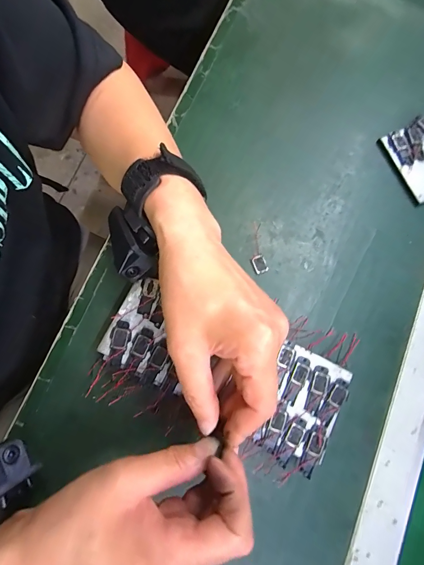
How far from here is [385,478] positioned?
0.924 feet

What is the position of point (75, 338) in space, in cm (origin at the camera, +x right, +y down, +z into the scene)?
(-12.4, 5.1, 29.5)

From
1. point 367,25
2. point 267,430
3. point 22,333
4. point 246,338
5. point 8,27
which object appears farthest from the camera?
point 367,25

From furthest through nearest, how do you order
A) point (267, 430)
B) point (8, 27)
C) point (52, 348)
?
point (52, 348) > point (267, 430) > point (8, 27)

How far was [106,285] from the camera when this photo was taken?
30.5cm

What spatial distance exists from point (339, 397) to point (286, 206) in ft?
0.60

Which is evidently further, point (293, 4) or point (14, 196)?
point (293, 4)

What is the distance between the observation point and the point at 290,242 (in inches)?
12.63

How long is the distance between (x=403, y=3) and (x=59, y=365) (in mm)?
552

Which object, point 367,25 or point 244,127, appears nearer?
point 244,127

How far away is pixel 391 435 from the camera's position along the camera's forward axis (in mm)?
288

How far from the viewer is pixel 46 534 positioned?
17.7cm

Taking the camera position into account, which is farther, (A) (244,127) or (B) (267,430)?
(A) (244,127)

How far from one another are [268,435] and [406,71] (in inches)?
16.34

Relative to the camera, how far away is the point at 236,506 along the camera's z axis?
178 mm

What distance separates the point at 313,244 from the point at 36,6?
29.1 cm

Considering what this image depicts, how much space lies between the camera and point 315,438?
260mm

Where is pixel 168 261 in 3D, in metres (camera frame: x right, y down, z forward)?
(-0.027, -0.013, 0.201)

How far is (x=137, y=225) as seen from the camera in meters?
0.26

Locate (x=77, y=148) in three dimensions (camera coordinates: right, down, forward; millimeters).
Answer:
(-455, -455, 1099)

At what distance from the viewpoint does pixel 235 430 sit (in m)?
0.20

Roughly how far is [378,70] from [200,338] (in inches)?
14.92

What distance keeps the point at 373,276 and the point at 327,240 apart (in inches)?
2.24
